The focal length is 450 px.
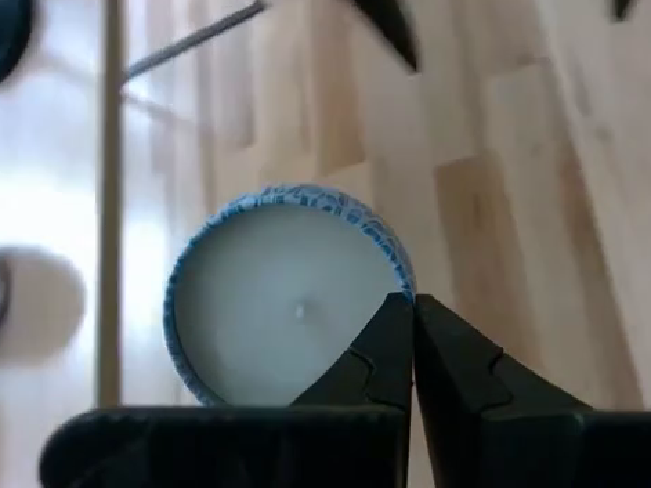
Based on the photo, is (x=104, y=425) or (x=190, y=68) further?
(x=190, y=68)

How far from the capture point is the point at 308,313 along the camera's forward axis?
0.394ft

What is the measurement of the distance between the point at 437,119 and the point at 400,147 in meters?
0.031

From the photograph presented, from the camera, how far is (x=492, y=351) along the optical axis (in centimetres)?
7.2

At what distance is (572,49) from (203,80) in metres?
0.310

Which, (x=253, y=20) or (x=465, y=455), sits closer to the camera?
(x=465, y=455)

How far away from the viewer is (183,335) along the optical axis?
12.4 centimetres

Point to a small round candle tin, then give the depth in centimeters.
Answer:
(292,292), 12.1 centimeters

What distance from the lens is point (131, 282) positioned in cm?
41.7

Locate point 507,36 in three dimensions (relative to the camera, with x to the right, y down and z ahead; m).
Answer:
(0.119, -0.136, 0.281)

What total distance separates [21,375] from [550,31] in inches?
13.41

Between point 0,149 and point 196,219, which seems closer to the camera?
point 0,149

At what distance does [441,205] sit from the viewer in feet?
0.923

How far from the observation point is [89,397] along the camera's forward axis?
7.45 inches

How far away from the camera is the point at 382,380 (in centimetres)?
6.5

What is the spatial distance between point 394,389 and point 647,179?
0.237 meters

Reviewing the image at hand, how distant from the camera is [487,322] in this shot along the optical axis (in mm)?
253

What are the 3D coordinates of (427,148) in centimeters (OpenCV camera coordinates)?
(6.9, -6.4, 29.4)
